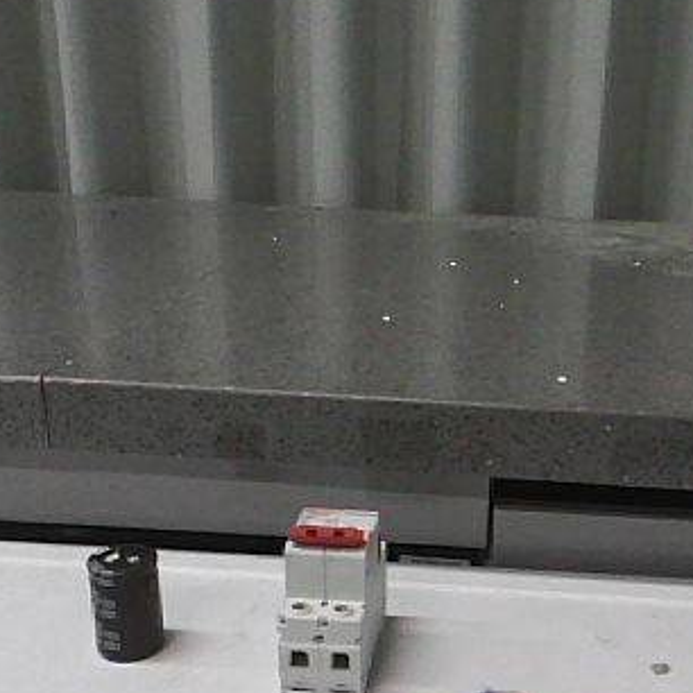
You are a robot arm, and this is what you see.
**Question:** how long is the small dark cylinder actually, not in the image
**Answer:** about 5 cm

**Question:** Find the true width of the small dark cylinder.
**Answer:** about 3 cm

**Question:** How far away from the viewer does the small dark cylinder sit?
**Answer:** about 49 cm

